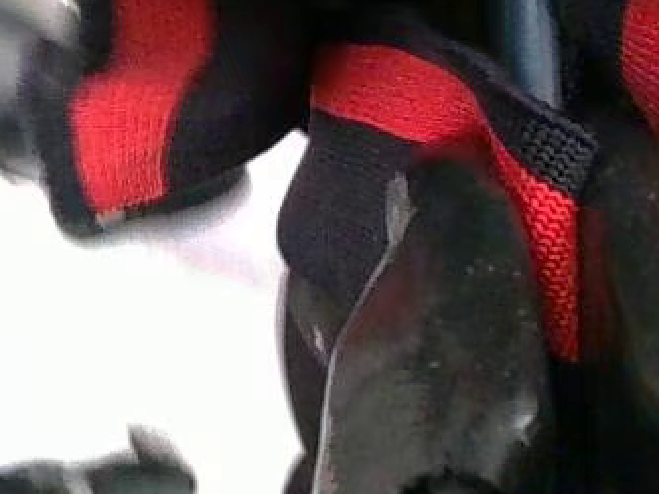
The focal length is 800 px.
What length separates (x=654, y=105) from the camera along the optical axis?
77 mm

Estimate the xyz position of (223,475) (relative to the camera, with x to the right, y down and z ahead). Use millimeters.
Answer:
(-91, 198, 733)

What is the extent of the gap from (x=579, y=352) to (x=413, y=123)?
0.040 meters

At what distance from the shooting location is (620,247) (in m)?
0.063

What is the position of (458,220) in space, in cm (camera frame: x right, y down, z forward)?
(1.1, -0.2, 6.7)

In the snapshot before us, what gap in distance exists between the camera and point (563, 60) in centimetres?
8.0

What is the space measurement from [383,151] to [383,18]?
17 mm

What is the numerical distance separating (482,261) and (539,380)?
0.034 feet

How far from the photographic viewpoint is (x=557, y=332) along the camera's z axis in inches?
2.73

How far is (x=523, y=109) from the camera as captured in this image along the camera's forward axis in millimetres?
75

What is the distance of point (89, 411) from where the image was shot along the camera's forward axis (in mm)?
740

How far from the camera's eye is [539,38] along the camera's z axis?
0.266 ft

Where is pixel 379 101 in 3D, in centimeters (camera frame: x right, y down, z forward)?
(0.7, -1.9, 10.3)

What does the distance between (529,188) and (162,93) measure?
4.3 cm

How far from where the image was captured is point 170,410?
29.14 inches

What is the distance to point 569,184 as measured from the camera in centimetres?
7.1
